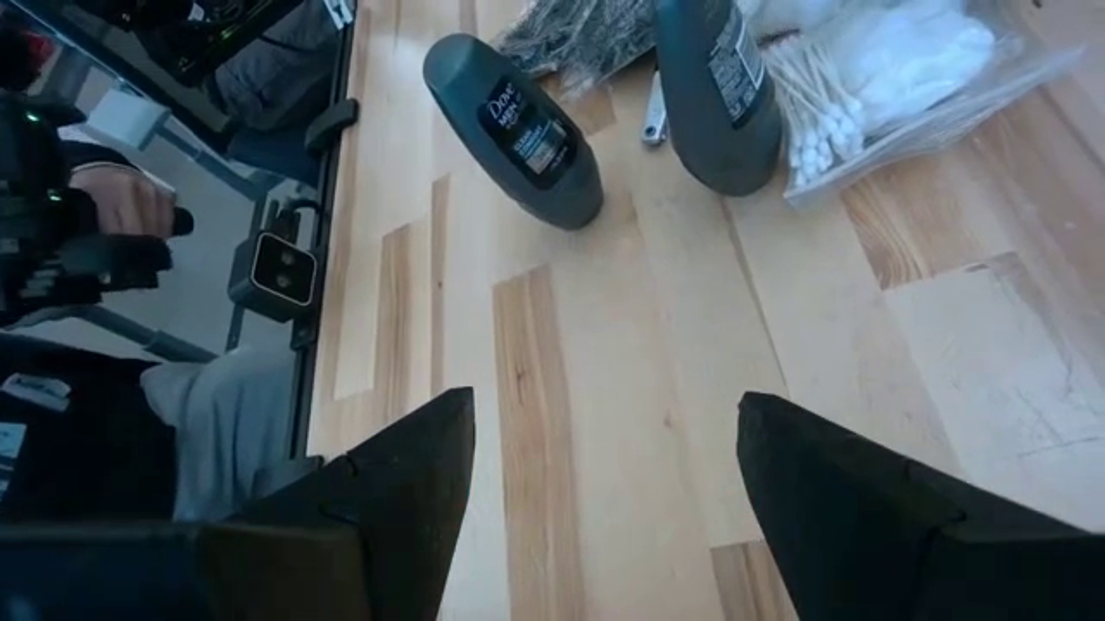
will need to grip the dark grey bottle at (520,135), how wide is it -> Around 4.1 cm across.
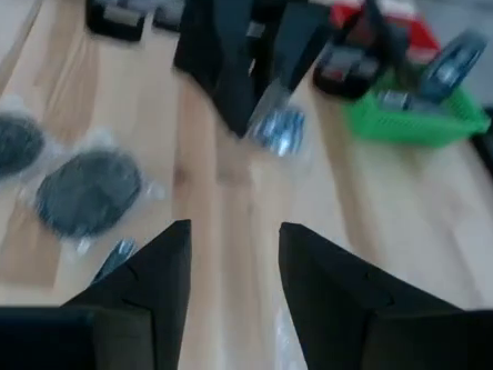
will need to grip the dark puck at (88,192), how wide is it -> Around 9.1 cm across.
